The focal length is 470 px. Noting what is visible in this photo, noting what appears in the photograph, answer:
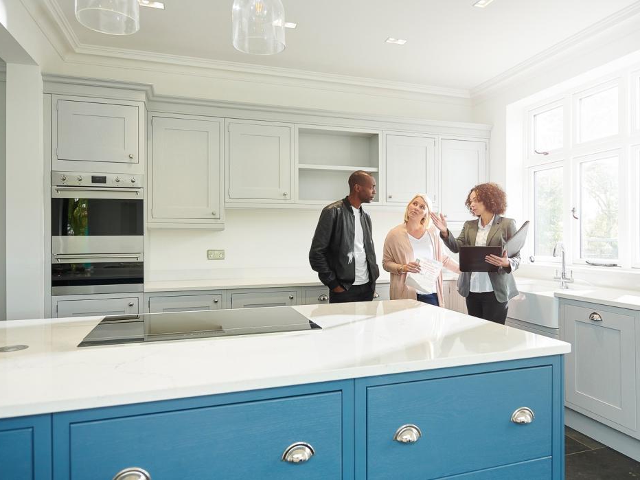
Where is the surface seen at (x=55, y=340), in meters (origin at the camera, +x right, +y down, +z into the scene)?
(-0.75, 0.29, 1.39)

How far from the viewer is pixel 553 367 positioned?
1.27 meters

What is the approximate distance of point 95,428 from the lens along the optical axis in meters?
0.95

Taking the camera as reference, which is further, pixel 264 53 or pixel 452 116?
pixel 452 116

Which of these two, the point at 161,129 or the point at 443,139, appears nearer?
the point at 161,129

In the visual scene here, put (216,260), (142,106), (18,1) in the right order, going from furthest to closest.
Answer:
(216,260) > (142,106) > (18,1)

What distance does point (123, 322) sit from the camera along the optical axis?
1.66 meters

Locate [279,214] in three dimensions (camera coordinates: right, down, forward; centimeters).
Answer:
(-35, -23, 425)

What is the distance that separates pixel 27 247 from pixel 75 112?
93cm

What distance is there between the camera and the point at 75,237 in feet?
10.6

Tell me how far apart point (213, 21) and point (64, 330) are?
2490mm

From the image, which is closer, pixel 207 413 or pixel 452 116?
pixel 207 413

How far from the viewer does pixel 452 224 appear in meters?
4.42

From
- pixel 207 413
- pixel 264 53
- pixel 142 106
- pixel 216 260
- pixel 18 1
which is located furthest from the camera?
pixel 216 260

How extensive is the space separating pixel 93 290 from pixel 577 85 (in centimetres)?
396

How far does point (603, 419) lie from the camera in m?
2.58

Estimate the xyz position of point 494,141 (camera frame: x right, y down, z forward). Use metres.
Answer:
(1.70, -0.96, 4.45)

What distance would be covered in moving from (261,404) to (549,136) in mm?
3979

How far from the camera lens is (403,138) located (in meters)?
4.20

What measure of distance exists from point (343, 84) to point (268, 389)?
12.4ft

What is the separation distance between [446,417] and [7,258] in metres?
2.86

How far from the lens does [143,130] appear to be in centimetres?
342

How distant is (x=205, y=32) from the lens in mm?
3457
